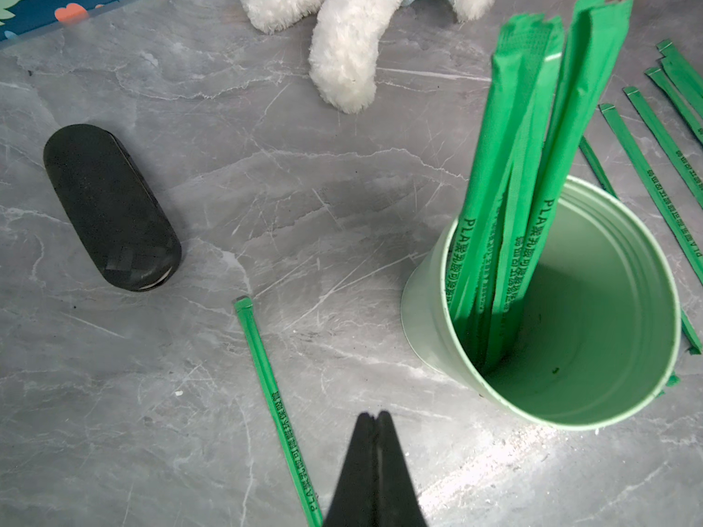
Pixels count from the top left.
* **the black oblong case length estimate:** 16.7 cm
* **the black oblong case depth:** 25.8 cm
